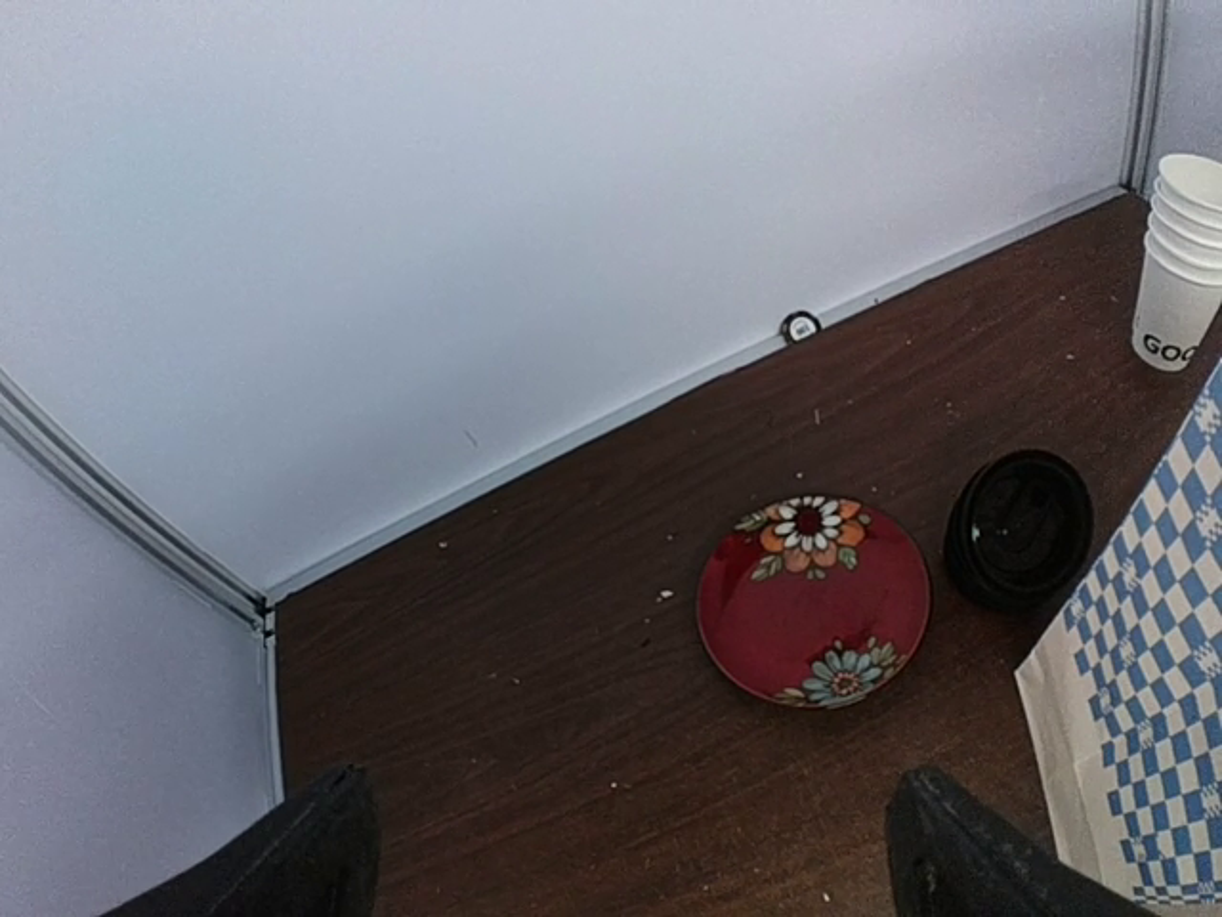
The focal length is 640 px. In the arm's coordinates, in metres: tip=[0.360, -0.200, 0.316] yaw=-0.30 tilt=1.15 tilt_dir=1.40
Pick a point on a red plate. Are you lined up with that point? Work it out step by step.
Red plate: at (812, 598)
Where the gripper would land if lowered vertically: (776, 895)
Error right in the image ~ 0.041 m
Error up in the image ~ 0.191 m
Image right, in the arm's axes = (cos(yaw), sin(yaw)) = (cos(-0.30), sin(-0.30)) = (0.955, -0.296)
Image up, in the arm's axes = (-sin(yaw), cos(yaw)) = (0.296, 0.955)
Move = error right * image right + error up * image up = 0.041 * (0.955, -0.296) + 0.191 * (0.296, 0.955) = (0.096, 0.170) m
Target = tip + move = (0.360, -0.200) + (0.096, 0.170) = (0.456, -0.030) m
Distance to move = sqrt(0.096**2 + 0.170**2) = 0.195 m
Lined up (within 0.02 m)? 0.195 >= 0.02, so no
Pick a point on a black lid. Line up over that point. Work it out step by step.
Black lid: at (1018, 530)
Where the gripper would land if lowered vertically: (776, 895)
Error right in the image ~ 0.177 m
Error up in the image ~ 0.183 m
Image right, in the arm's axes = (cos(yaw), sin(yaw)) = (cos(-0.30), sin(-0.30)) = (0.955, -0.296)
Image up, in the arm's axes = (-sin(yaw), cos(yaw)) = (0.296, 0.955)
Move = error right * image right + error up * image up = 0.177 * (0.955, -0.296) + 0.183 * (0.296, 0.955) = (0.223, 0.122) m
Target = tip + move = (0.360, -0.200) + (0.223, 0.122) = (0.583, -0.078) m
Distance to move = sqrt(0.223**2 + 0.122**2) = 0.254 m
Lined up to begin with (within 0.02 m)? 0.254 >= 0.02, so no
